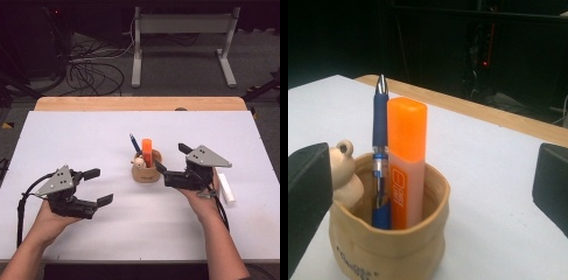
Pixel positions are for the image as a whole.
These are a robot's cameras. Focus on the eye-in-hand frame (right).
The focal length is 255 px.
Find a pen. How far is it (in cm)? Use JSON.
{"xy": [380, 152], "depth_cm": 18.0}
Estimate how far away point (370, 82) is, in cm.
59.9
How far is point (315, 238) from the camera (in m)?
0.22
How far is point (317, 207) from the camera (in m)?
0.08
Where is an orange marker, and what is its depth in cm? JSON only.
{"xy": [406, 162], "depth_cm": 16.1}
